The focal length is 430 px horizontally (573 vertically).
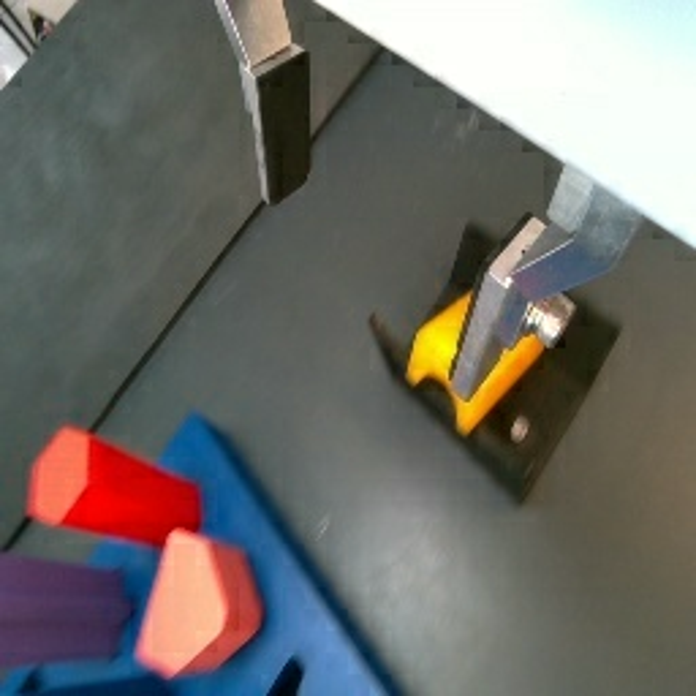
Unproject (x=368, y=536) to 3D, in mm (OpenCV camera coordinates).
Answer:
(21, 103, 313)

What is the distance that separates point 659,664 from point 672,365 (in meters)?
0.14

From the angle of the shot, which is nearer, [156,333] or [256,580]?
[256,580]

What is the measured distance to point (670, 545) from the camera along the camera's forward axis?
0.26 m

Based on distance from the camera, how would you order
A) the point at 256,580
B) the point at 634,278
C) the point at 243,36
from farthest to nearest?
1. the point at 634,278
2. the point at 256,580
3. the point at 243,36

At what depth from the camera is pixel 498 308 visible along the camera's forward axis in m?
0.11

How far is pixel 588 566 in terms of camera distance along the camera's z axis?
0.871 feet

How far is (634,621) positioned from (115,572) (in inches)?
13.41

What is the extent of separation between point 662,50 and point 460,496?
272 millimetres

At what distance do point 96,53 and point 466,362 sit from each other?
0.43m

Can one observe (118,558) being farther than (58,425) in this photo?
No

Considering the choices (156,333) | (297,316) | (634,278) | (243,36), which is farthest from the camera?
(156,333)

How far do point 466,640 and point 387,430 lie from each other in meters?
0.12

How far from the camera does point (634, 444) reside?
0.28 meters

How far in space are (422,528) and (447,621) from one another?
0.05 metres

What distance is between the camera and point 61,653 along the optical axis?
25.4 centimetres

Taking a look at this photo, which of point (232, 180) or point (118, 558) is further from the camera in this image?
point (232, 180)

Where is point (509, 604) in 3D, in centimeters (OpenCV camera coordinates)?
(10.9, 12.3, 27.2)

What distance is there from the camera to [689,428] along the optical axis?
0.27 metres

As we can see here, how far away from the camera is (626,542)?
0.26m

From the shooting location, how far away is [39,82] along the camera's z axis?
1.244 feet

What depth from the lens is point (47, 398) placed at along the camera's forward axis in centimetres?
40.8

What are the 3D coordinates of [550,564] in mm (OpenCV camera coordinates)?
(136, 103, 272)
